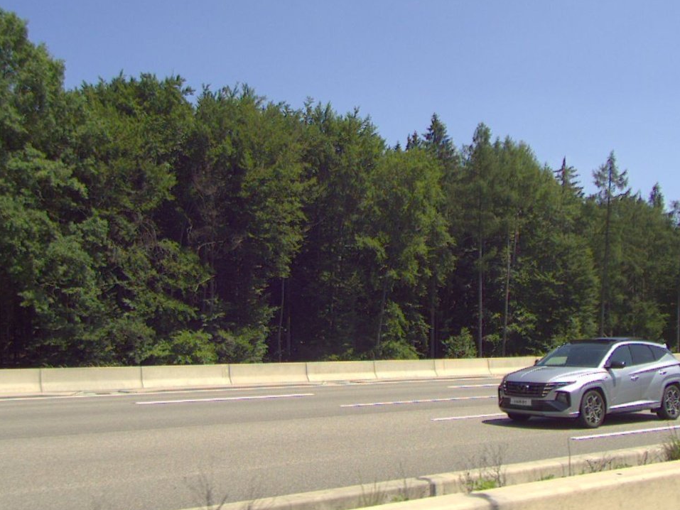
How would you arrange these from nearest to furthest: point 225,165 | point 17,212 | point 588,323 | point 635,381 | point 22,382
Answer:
point 635,381
point 22,382
point 17,212
point 225,165
point 588,323

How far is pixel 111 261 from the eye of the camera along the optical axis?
5186cm

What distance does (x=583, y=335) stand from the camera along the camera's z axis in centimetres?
7654

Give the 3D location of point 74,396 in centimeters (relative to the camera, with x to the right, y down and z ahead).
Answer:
(-770, 394, 1945)

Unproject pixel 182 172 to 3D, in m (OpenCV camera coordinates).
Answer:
(-12.99, -6.58, 57.40)

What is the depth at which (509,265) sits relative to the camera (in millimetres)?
76733

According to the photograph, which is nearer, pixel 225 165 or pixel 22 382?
pixel 22 382

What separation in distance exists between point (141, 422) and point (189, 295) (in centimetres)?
4741

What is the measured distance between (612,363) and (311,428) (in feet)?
21.1

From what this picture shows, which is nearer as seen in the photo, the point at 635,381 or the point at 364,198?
the point at 635,381

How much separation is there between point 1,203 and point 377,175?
36029 mm

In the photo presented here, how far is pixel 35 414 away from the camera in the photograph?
15080 millimetres

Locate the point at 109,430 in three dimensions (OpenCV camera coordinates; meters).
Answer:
(-4.16, 3.04, 12.11)

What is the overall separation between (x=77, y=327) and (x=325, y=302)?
2560 centimetres

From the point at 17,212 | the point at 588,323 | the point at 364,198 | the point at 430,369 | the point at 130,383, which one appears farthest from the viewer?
the point at 588,323

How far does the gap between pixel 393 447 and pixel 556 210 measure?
2852 inches

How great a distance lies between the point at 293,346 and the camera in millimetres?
67158

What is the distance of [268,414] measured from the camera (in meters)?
15.0

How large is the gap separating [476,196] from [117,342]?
131 ft

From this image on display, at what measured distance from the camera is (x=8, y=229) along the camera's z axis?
3556 centimetres

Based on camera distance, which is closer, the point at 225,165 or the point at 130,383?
the point at 130,383

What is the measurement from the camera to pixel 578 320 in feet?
251

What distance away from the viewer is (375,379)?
88.7 feet
